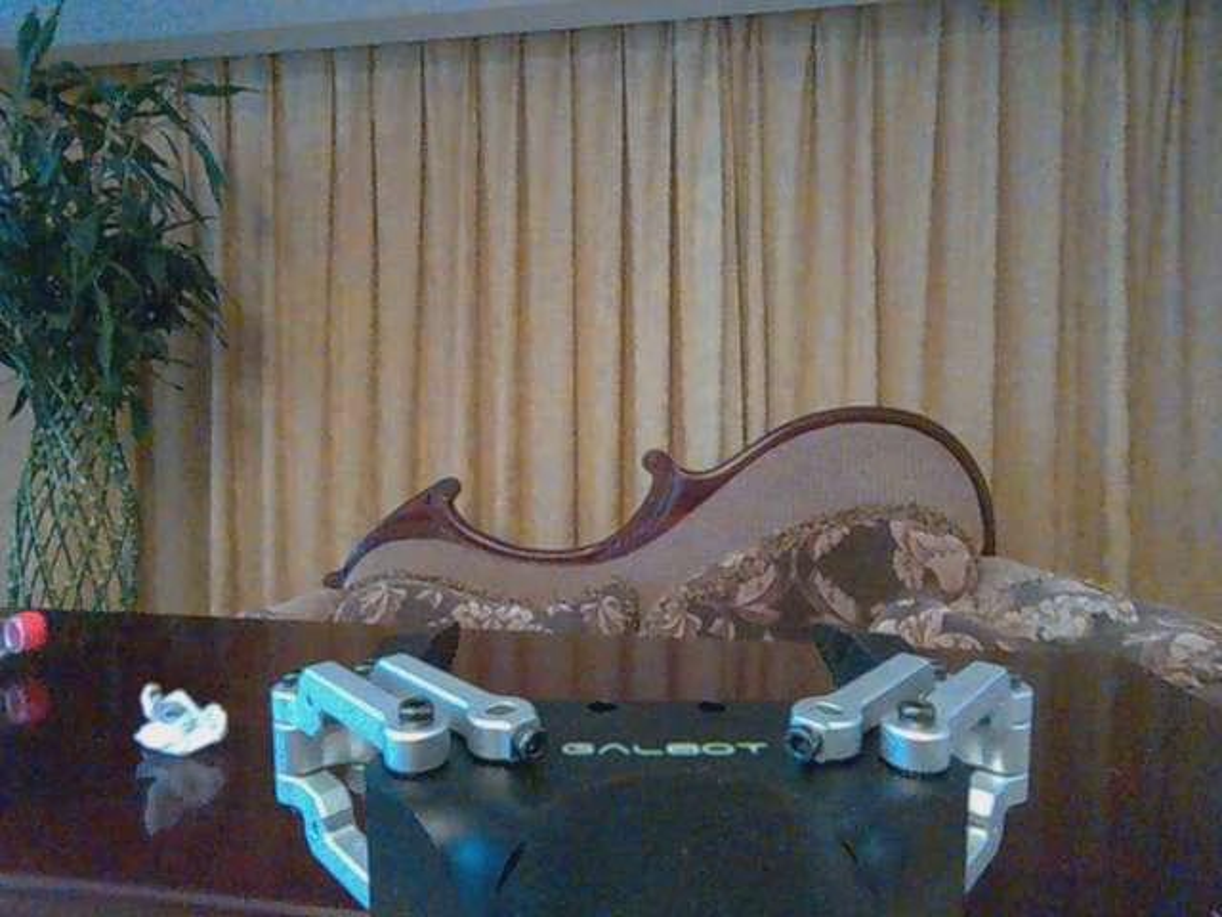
* **width of the scrap at column 182, row 719:** 4.9 cm.
* **depth reading for the scrap at column 182, row 719:** 46.0 cm.
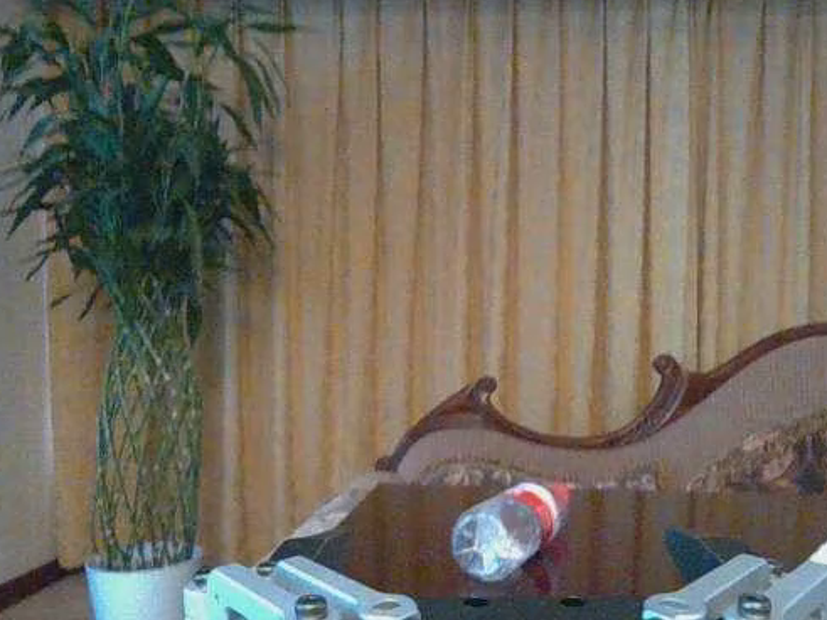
* **width of the bottle at column 506, row 528:** 6.7 cm.
* **depth reading for the bottle at column 506, row 528:** 56.0 cm.
